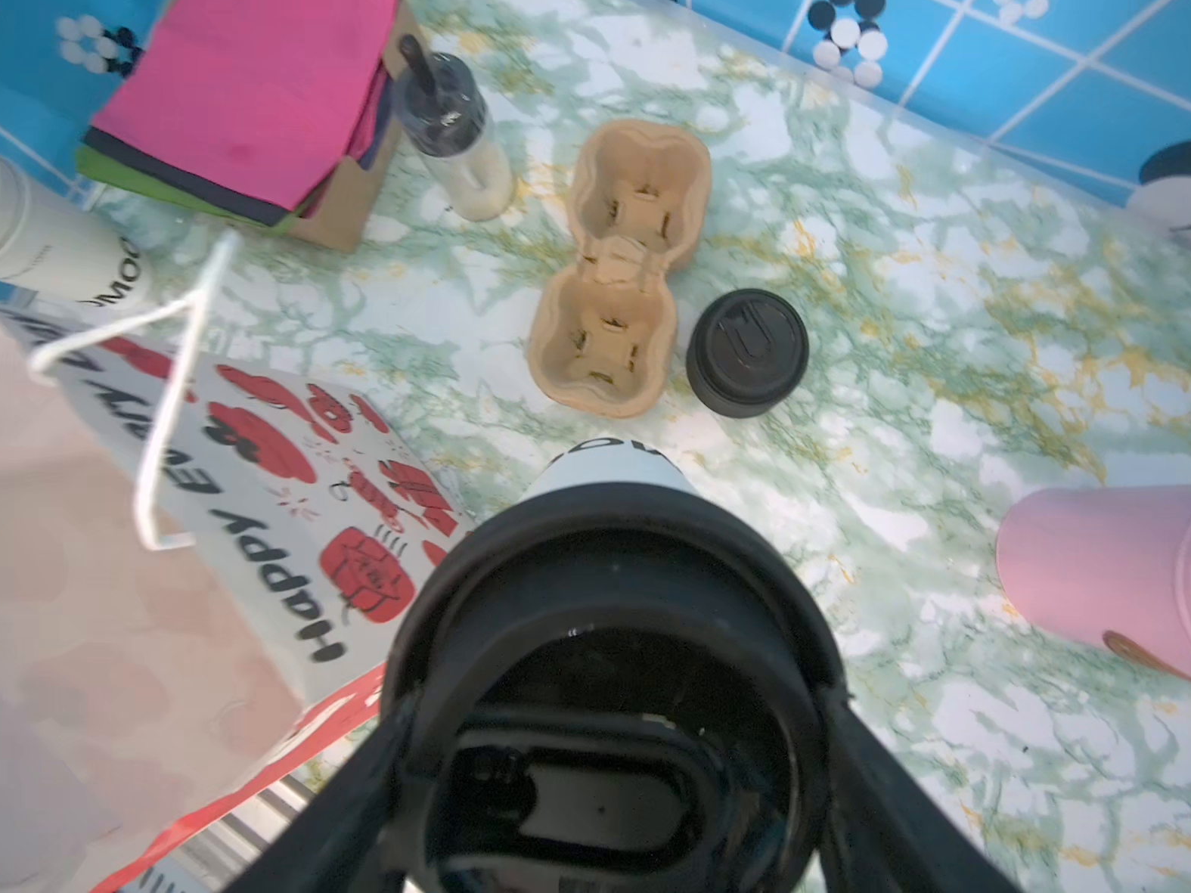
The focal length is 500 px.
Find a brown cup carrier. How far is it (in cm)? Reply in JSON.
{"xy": [603, 330], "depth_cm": 41.7}
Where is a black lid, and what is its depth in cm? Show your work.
Pixel: (749, 336)
Opposite edges: (704, 312), (786, 394)
Size in the image = sqrt((786 - 704)^2 + (394 - 312)^2) = 116 px
True size ≈ 8.3 cm
Distance from the camera = focal length * true size / size in the image = 500 * 8.3 / 116 = 35.8 cm
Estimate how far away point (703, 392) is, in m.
0.40
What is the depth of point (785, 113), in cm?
45.8
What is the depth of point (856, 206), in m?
0.44
